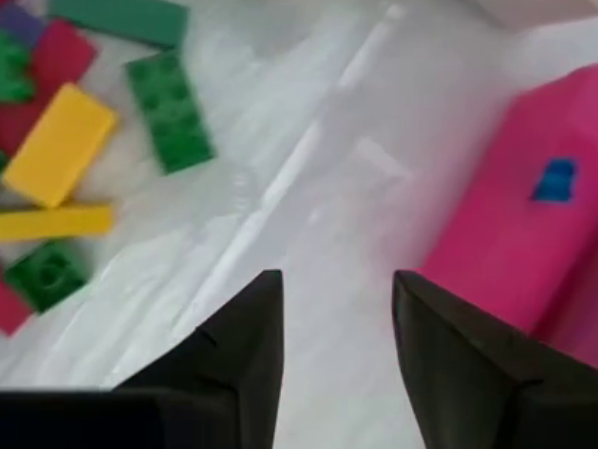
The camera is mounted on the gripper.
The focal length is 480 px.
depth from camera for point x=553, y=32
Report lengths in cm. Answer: Close to 34.3 cm.
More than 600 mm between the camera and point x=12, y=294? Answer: No
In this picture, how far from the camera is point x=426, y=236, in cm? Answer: About 33.8 cm from the camera.
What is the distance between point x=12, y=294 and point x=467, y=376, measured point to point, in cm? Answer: Estimated: 26.0 cm.
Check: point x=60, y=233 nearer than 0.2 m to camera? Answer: No
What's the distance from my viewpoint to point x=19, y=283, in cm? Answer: 25.0 cm from the camera.
